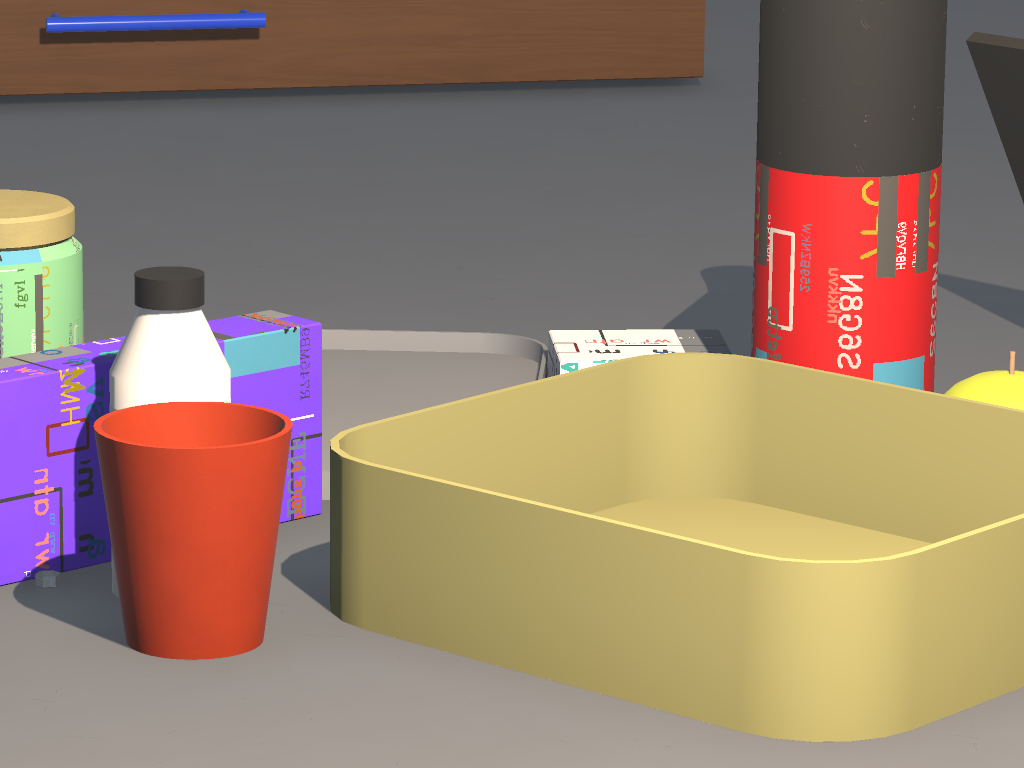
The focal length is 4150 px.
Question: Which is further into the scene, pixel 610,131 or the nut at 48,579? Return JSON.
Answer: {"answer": "pixel 610,131"}

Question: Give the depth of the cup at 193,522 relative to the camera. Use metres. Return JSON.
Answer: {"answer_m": 1.68}

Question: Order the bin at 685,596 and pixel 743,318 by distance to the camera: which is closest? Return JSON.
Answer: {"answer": "bin at 685,596"}

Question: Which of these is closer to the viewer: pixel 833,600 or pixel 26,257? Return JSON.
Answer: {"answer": "pixel 833,600"}

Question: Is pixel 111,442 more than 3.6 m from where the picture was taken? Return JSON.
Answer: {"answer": false}

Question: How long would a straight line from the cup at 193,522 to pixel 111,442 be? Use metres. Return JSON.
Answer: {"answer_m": 0.05}

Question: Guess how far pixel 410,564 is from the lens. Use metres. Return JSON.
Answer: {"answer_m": 1.73}

